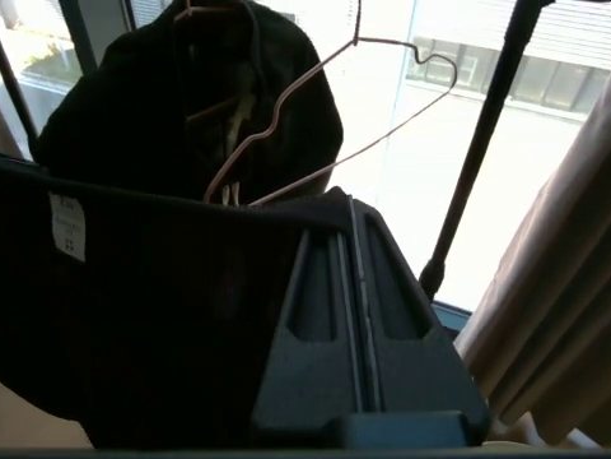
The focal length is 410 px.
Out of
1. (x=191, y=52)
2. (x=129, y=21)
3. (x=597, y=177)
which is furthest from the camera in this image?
(x=129, y=21)

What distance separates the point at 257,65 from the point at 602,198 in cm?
66.1

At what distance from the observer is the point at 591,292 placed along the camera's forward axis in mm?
838

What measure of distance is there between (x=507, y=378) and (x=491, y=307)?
27.5 centimetres

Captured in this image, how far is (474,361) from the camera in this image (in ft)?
3.626

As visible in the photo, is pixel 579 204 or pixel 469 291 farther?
pixel 469 291

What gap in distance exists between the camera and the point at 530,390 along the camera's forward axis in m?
1.087

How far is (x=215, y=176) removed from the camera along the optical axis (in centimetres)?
53.6

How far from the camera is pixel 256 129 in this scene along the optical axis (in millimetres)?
572

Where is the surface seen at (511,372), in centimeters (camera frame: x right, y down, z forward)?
(55.3, 38.4, 109.1)

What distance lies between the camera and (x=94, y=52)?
1194mm

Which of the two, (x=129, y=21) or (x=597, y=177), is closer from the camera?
(x=597, y=177)

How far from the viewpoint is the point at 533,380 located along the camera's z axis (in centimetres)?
106.5

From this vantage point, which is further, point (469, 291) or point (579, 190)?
point (469, 291)

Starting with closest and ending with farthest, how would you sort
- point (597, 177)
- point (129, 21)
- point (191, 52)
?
point (191, 52)
point (597, 177)
point (129, 21)

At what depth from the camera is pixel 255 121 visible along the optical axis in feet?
1.859

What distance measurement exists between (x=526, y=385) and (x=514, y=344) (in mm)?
167

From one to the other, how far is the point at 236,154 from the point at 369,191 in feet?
2.610

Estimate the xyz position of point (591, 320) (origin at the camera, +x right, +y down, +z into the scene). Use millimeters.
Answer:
(623, 198, 880)

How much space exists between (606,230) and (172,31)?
0.818 m

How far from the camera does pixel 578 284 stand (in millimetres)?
852

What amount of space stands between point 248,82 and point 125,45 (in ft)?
0.516

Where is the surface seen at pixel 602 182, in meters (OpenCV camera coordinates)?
(0.541, -0.085, 0.734)
